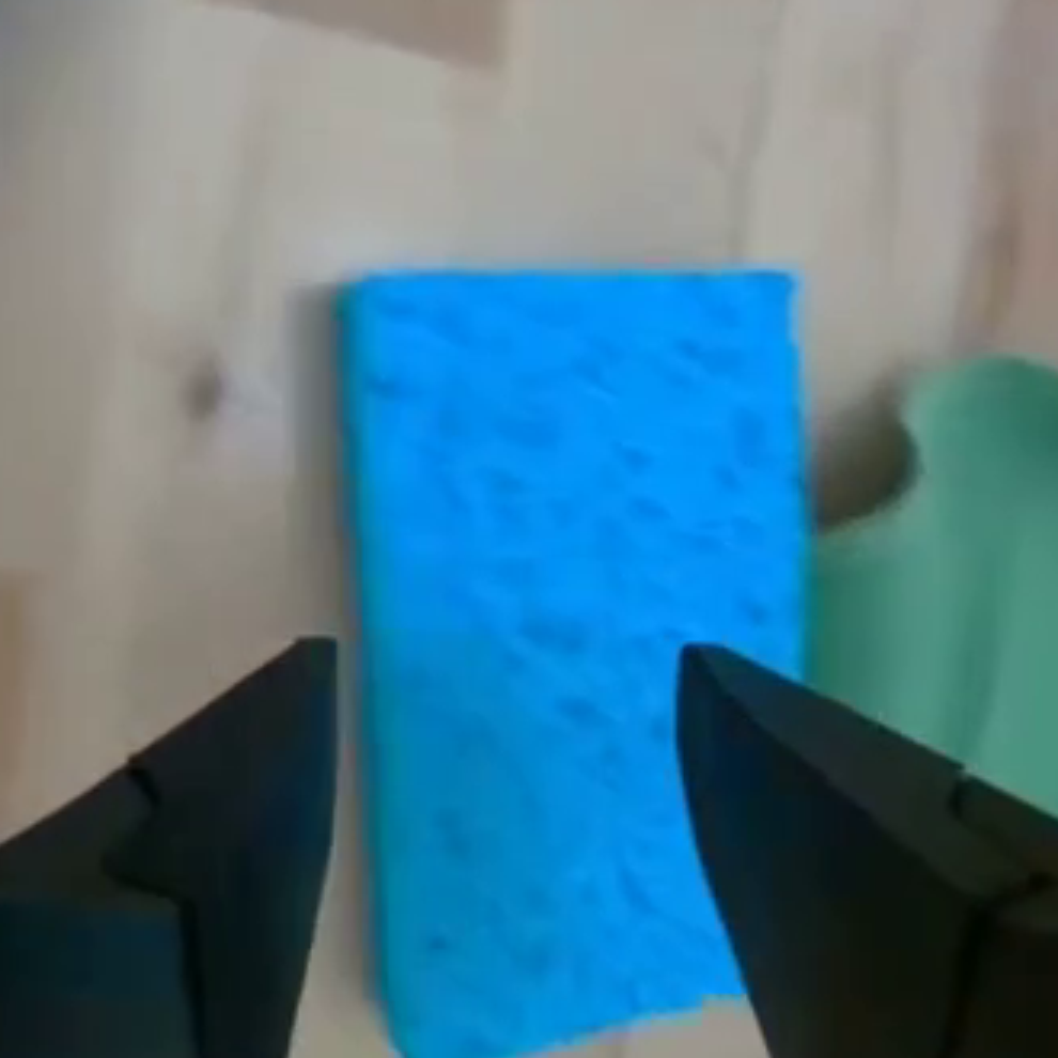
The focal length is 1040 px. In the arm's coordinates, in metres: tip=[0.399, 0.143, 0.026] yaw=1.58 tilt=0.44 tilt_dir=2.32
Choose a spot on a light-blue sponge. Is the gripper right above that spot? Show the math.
Light-blue sponge: pixel (581, 646)
Where the gripper would land: (444, 646)
Error right in the picture ≈ 0.018 m
Error up in the picture ≈ -0.001 m
Picture right, in the arm's axes = (cos(yaw), sin(yaw)) = (cos(1.58), sin(1.58)) = (-0.009, 1.000)
Picture up, in the arm's axes = (-sin(yaw), cos(yaw)) = (-1.000, -0.009)
Move = error right * picture right + error up * picture up = 0.018 * (-0.009, 1.000) + (-0.001) * (-1.000, -0.009) = (0.001, 0.018) m
Target = tip + move = (0.399, 0.143) + (0.001, 0.018) = (0.400, 0.161) m
Distance to move = sqrt(0.001^2 + 0.018^2) = 0.018 m
Lined up (within 0.02 m)? 0.018 < 0.02, so yes
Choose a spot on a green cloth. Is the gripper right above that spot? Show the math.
Green cloth: pixel (1040, 662)
Where the gripper would land: (444, 646)
Error right in the picture ≈ 0.117 m
Error up in the picture ≈ -0.013 m
Picture right, in the arm's axes = (cos(yaw), sin(yaw)) = (cos(1.58), sin(1.58)) = (-0.009, 1.000)
Picture up, in the arm's axes = (-sin(yaw), cos(yaw)) = (-1.000, -0.009)
Move = error right * picture right + error up * picture up = 0.117 * (-0.009, 1.000) + (-0.013) * (-1.000, -0.009) = (0.012, 0.117) m
Target = tip + move = (0.399, 0.143) + (0.012, 0.117) = (0.411, 0.260) m
Distance to move = sqrt(0.012^2 + 0.117^2) = 0.118 m
Lined up (within 0.02 m)? 0.118 >= 0.02, so no
